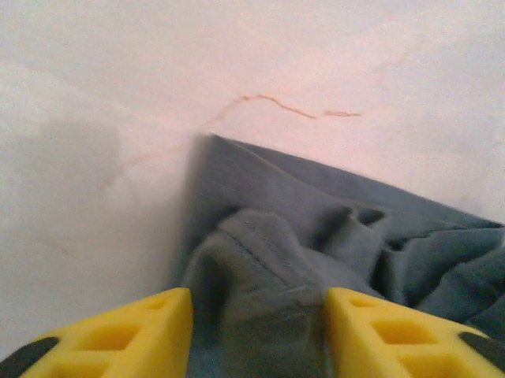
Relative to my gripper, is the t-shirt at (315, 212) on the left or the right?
Right
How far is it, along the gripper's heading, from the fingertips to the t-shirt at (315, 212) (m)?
0.053m
